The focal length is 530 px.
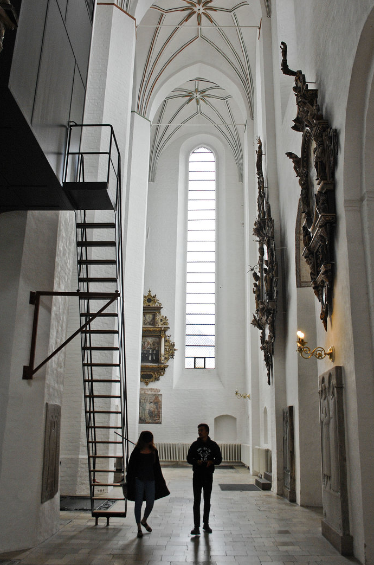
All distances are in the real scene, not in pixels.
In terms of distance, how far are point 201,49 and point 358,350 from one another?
15430 millimetres

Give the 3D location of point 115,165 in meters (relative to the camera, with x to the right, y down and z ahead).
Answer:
(-1.71, -2.80, 12.60)

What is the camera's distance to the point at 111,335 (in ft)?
37.9

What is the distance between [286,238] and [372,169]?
545cm

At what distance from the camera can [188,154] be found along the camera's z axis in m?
22.3

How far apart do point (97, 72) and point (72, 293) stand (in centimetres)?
754

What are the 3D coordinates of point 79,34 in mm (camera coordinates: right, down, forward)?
(-1318, -3047, 6428)

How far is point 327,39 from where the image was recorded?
6.89 meters

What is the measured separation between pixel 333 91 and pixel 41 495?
599 cm

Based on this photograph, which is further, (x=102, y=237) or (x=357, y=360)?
(x=102, y=237)

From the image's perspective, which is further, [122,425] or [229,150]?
[229,150]

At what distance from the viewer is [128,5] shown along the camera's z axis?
13.5 meters

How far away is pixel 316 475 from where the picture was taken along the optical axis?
8.99 meters

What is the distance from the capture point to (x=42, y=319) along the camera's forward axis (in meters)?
6.57

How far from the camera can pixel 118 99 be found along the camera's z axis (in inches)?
492

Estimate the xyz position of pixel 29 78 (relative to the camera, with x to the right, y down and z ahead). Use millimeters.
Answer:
(-1337, -1733, 4446)

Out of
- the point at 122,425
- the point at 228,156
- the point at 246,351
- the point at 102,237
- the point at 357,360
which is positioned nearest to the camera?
the point at 357,360

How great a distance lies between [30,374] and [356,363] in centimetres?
365

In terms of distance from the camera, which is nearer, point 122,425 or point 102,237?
point 122,425

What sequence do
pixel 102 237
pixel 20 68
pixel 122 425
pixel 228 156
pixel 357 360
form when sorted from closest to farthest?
1. pixel 20 68
2. pixel 357 360
3. pixel 122 425
4. pixel 102 237
5. pixel 228 156

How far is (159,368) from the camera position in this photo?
1878 centimetres

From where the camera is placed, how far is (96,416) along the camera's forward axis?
10870mm

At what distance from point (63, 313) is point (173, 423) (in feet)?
38.4
